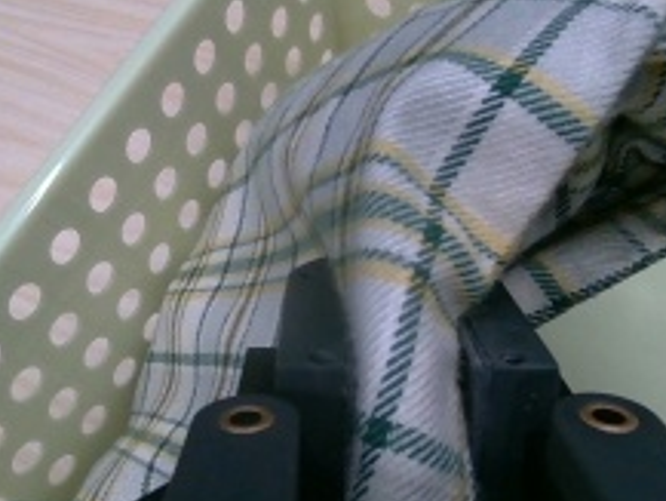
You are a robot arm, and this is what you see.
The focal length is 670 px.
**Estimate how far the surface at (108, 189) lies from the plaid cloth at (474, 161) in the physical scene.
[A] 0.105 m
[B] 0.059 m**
[A]

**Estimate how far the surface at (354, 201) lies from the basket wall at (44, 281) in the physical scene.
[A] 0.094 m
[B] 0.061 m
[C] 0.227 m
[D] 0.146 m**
[A]

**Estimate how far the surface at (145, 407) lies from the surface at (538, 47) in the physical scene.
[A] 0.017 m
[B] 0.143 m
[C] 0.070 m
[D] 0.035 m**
[B]

